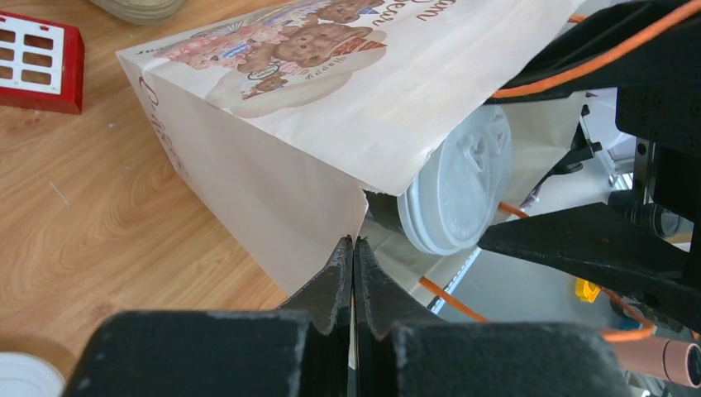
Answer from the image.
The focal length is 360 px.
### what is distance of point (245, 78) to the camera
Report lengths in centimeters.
approximately 19.4 cm

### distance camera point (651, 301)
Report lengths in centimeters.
approximately 15.2 cm

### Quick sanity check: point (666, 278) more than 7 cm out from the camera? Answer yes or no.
yes

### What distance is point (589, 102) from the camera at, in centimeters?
approximately 41.3 cm

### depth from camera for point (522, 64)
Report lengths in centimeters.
approximately 13.4 cm

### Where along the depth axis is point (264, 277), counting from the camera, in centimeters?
approximately 37.0 cm

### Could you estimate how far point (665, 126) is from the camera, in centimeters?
approximately 15.3 cm

